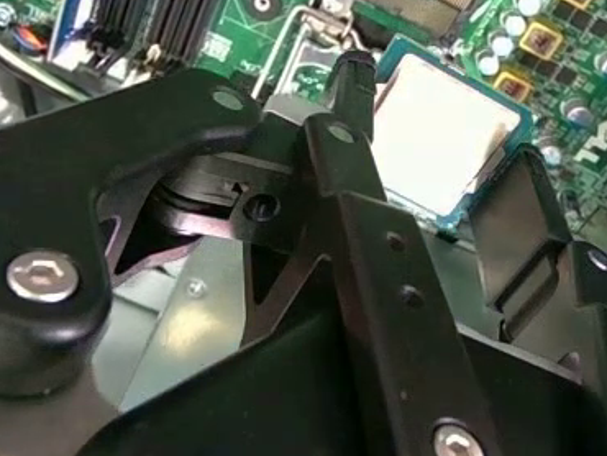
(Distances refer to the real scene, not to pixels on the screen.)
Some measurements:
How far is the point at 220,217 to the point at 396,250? 0.034 m
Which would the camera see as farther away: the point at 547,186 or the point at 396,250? the point at 547,186
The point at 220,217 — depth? 0.110 m
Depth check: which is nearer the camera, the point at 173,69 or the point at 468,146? the point at 468,146
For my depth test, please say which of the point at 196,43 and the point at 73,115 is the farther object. the point at 196,43
